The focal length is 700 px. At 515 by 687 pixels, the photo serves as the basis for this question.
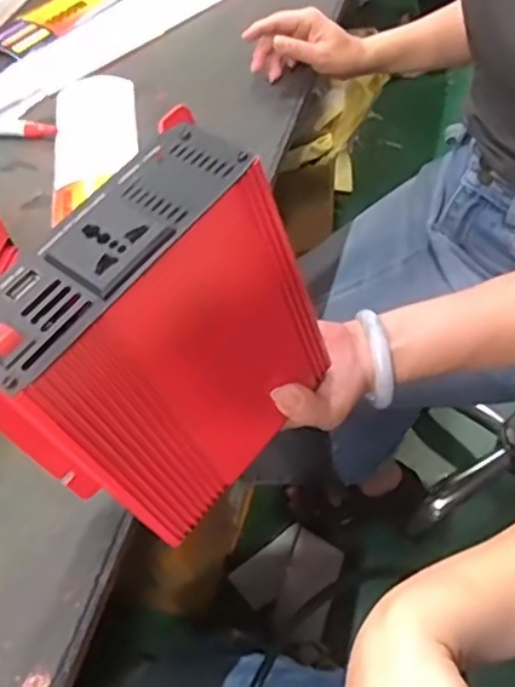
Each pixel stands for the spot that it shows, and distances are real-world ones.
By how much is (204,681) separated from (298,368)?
36.2 cm

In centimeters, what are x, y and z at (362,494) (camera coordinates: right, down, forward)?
(17.1, 24.4, 113.9)

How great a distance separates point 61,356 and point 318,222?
1.283 metres

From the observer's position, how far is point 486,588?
31.7cm

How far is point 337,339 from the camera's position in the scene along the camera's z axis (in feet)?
1.524

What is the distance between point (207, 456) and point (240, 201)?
14.3 cm

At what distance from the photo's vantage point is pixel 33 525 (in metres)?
0.423

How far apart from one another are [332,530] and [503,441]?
0.309m

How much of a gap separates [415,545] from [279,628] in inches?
9.62

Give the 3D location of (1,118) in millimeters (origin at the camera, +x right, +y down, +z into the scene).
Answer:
(-251, -222, 685)

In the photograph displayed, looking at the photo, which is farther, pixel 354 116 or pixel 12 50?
pixel 354 116

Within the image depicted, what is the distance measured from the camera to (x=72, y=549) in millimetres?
415

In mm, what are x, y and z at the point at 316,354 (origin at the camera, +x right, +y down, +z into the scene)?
(35, 6, 413)

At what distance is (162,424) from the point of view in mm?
333

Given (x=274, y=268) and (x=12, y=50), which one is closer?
(x=274, y=268)

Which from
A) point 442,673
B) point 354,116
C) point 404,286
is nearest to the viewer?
point 442,673

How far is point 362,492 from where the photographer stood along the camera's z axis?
3.711 ft

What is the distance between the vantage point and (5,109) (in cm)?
69.9

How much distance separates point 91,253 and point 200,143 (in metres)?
0.073

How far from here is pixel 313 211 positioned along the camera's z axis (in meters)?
1.501

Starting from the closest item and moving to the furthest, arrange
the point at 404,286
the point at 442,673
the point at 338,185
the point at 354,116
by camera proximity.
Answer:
the point at 442,673 → the point at 404,286 → the point at 354,116 → the point at 338,185

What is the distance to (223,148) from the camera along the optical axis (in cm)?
30.4

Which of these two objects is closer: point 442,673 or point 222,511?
point 442,673
